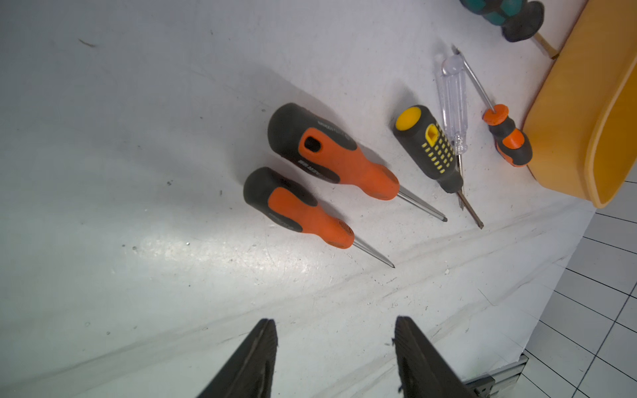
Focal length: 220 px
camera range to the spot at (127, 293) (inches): 5
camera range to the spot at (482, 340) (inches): 16
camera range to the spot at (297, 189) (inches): 5
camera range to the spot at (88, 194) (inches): 4
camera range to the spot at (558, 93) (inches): 9
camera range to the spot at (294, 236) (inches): 6
